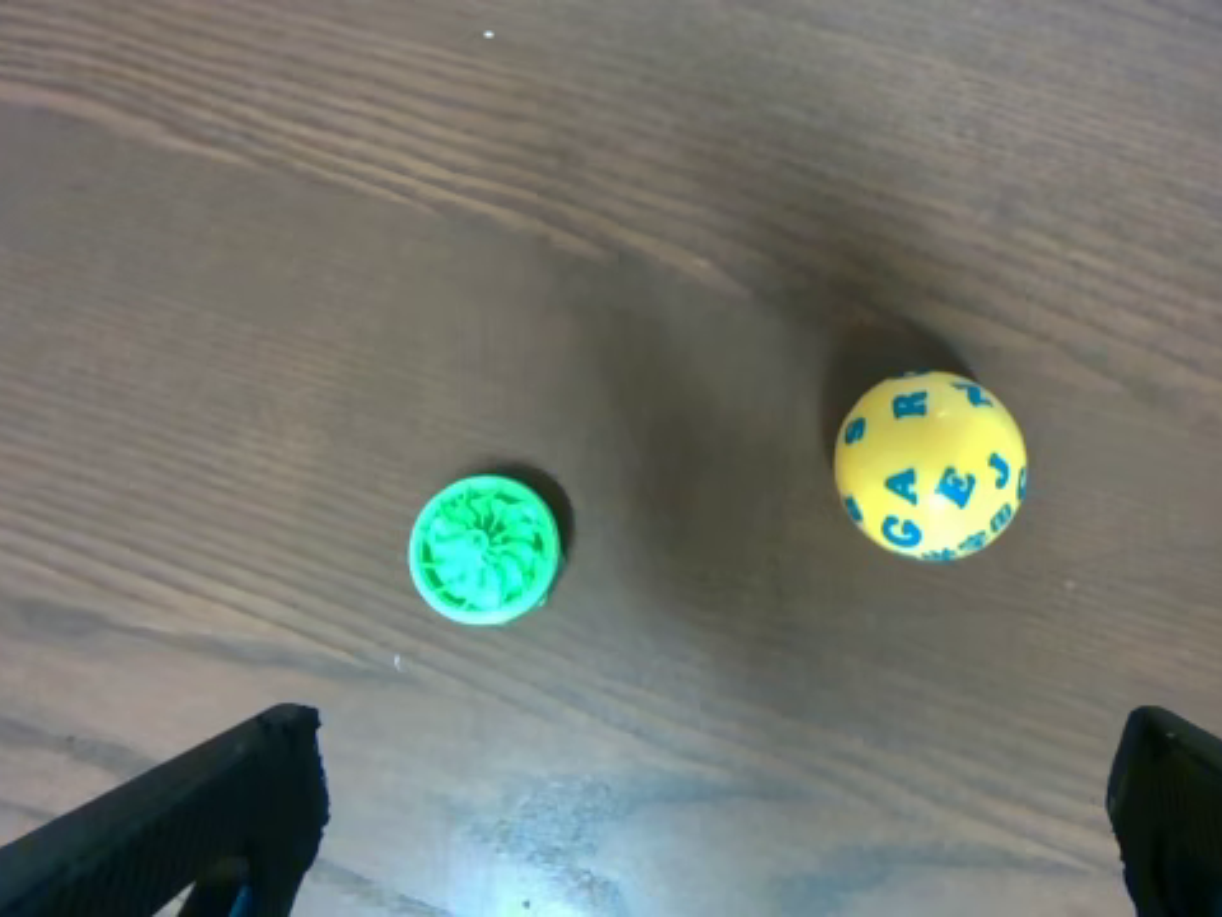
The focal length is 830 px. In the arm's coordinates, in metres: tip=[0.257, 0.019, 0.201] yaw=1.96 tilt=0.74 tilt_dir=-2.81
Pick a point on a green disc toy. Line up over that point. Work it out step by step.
Green disc toy: at (482, 556)
Spot straight below the gripper: (670, 717)
Gap right in the image ≈ -0.067 m
Gap up in the image ≈ 0.053 m
Image right, in the arm's axes = (cos(yaw), sin(yaw)) = (cos(1.96), sin(1.96)) = (-0.379, 0.925)
Image up, in the arm's axes = (-sin(yaw), cos(yaw)) = (-0.925, -0.379)
Move = gap right * image right + gap up * image up = -0.067 * (-0.379, 0.925) + 0.053 * (-0.925, -0.379) = (-0.024, -0.082) m
Target = tip + move = (0.257, 0.019) + (-0.024, -0.082) = (0.233, -0.063) m
Length of the move = sqrt((-0.024)^2 + (-0.082)^2) = 0.085 m
Lined up before moving (within 0.02 m)? 0.085 >= 0.02, so no
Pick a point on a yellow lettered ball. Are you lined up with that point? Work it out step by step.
Yellow lettered ball: at (930, 436)
Spot straight below the gripper: (670, 717)
Gap right in the image ≈ 0.080 m
Gap up in the image ≈ 0.087 m
Image right, in the arm's axes = (cos(yaw), sin(yaw)) = (cos(1.96), sin(1.96)) = (-0.379, 0.925)
Image up, in the arm's axes = (-sin(yaw), cos(yaw)) = (-0.925, -0.379)
Move = gap right * image right + gap up * image up = 0.080 * (-0.379, 0.925) + 0.087 * (-0.925, -0.379) = (-0.111, 0.041) m
Target = tip + move = (0.257, 0.019) + (-0.111, 0.041) = (0.146, 0.060) m
Length of the move = sqrt((-0.111)^2 + 0.041^2) = 0.118 m
Lined up (within 0.02 m)? 0.118 >= 0.02, so no
